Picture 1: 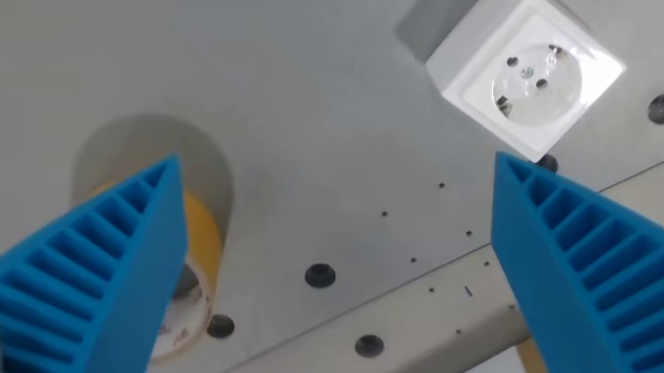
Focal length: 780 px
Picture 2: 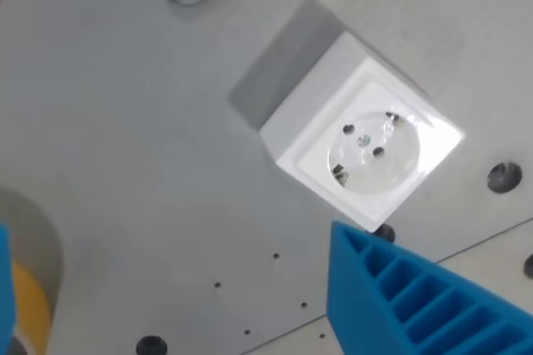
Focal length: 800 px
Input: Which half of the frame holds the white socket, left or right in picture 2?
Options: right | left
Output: right
